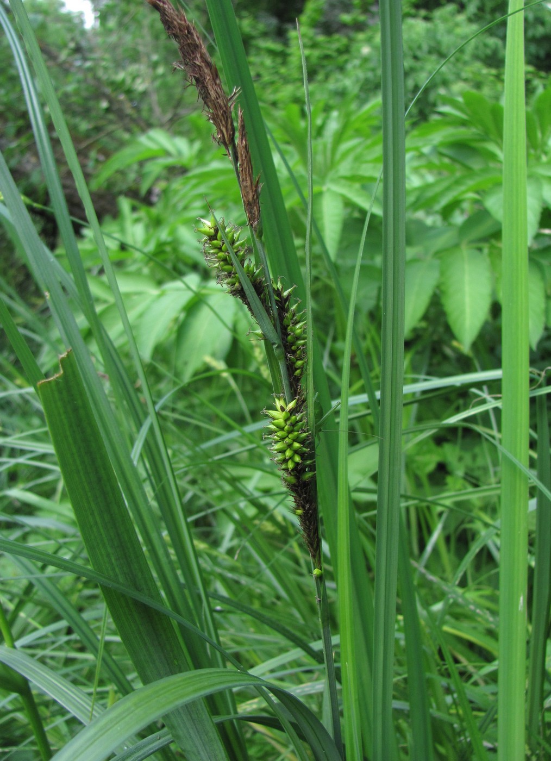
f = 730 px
Between the serrated leaf seen at 465,292 and the dried brown inflorescence seen at 246,175, the more distant from the lens is the serrated leaf.
Checking the spot at pixel 200,62 against the spot at pixel 514,521, the one with less depth is the spot at pixel 200,62.
The spot at pixel 119,454 is at a depth of 24.9 cm.
The spot at pixel 156,624 is at a depth of 22.7 cm.
